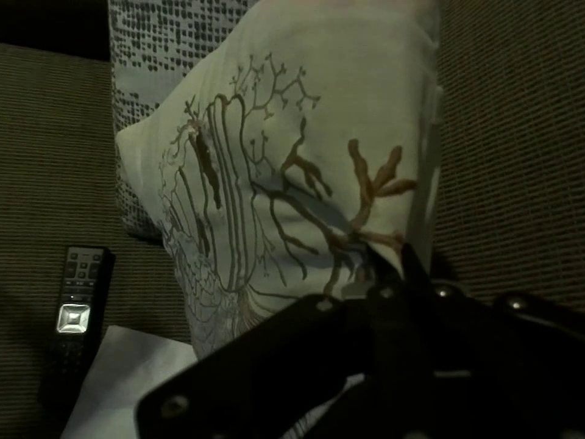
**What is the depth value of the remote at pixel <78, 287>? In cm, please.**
56.5 centimetres

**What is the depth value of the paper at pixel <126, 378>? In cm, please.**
54.7 centimetres

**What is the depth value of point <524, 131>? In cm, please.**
34.4 centimetres

